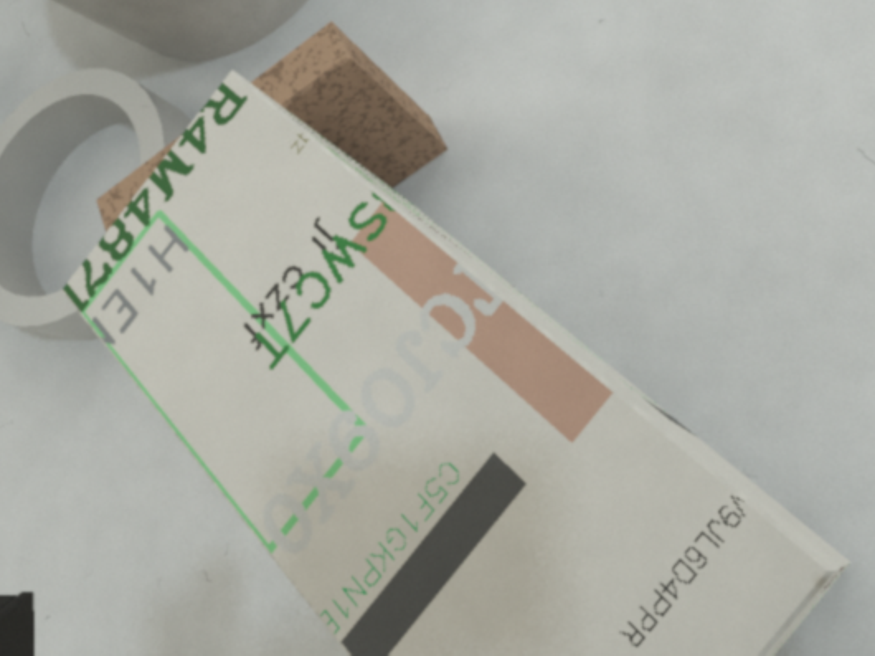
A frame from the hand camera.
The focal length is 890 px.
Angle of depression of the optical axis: 61°
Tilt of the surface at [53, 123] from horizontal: 90°
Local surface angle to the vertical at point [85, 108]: 0°
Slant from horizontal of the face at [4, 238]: 90°
